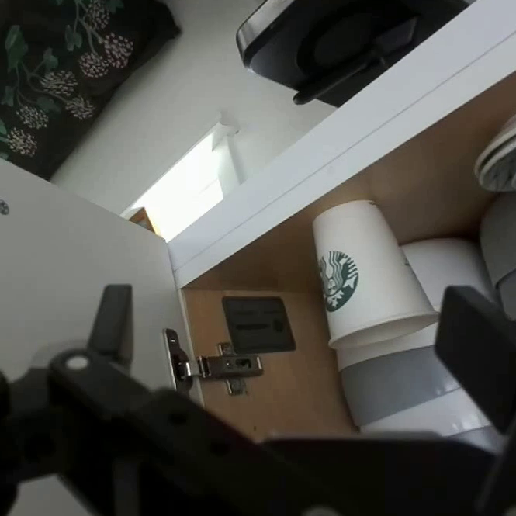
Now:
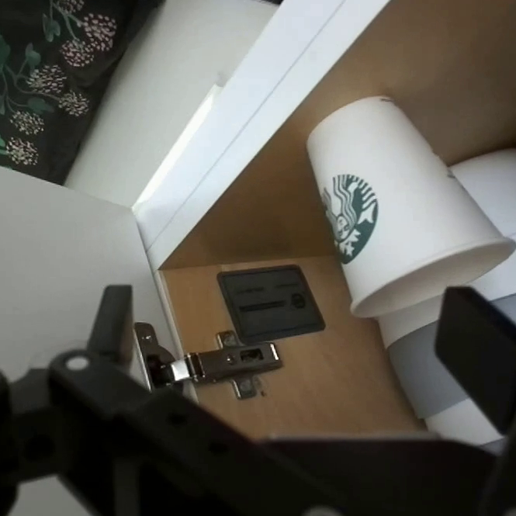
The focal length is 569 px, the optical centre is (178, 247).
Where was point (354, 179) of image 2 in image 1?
[344, 256]
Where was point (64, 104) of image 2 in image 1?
[71, 107]
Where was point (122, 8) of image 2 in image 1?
[141, 34]
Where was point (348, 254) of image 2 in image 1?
[333, 305]
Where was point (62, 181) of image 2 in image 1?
[51, 174]
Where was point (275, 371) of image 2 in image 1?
[257, 377]
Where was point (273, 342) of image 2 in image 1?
[258, 355]
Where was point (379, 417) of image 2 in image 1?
[326, 421]
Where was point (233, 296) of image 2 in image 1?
[232, 316]
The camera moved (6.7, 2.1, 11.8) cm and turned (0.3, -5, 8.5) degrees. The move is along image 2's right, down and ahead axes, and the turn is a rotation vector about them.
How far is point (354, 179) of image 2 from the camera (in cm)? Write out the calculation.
Match in image 1: (344, 256)
Lens distortion: small
With the camera's turn undone = (344, 256) rotated by (-0.3, 5, -8.5) degrees = (399, 230)
Disparity in y = 230 - 179 = 51 px
Pixels from centre = 230 - 247 = -17 px
Depth = (focal length · move down - pixels from centre · move ahead) / disparity = (569 · 2.1 - (-17) · 11.8) / 51 = (1194.9 - (-200.6)) / 51 = 1395.5 / 51 = 27.4 cm
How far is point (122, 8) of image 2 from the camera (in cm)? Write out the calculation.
Match in image 1: (141, 34)
Lens distortion: small
With the camera's turn undone = (141, 34) rotated by (-0.3, 5, -8.5) degrees = (160, 42)
Disparity in x = 160 - 122 = 38 px
Pixels from centre = 160 - 178 = -18 px
Depth = (focal length · move right - pixels from centre · move ahead) / disparity = (569 · 6.7 - (-18) · 11.8) / 38 = (3812.3 - (-212.4)) / 38 = 4024.7 / 38 = 105.9 cm
